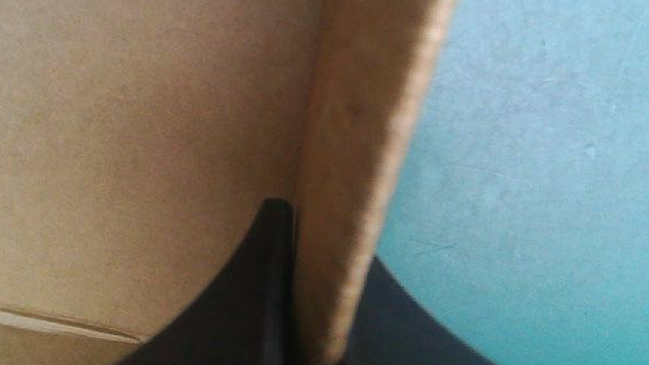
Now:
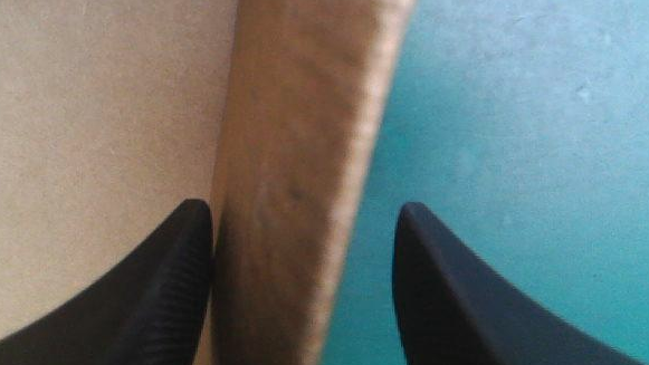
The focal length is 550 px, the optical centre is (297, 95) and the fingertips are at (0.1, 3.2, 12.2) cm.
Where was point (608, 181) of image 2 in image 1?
[603, 228]
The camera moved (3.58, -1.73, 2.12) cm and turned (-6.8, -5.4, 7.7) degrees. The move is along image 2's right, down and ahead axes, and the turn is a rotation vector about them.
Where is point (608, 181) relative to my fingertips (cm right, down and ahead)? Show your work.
Match in image 1: (603, 228)
Lens distortion: small
Corrected for the turn = (603, 228) rotated by (6.8, 5.4, -7.7) degrees = (680, 119)
Disparity in x = 680 - 608 = 72 px
Pixels from centre = 680 - 297 = 383 px
Depth = (focal length × move right - pixels from centre × move ahead) / disparity = (550 × 3.58 - 383 × 2.12) / 72 = (1969 - 811.96) / 72 = 1157.04 / 72 = 16.1 cm
Right of the camera = (x - centre x) × depth / focal length = (608 - 297) × 16.1 / 550 = 9.1 cm
Down from the camera = (y - centre y) × depth / focal length = (181 - 95) × 16.1 / 550 = 2.5 cm
Offset = (right, down, depth) - fingertips = (9.1, 2.5, 16.1) - (0.1, 3.2, 12.2) = (9.0, -0.7, 3.9) cm
If I closed now, would that point be between the fingertips? no
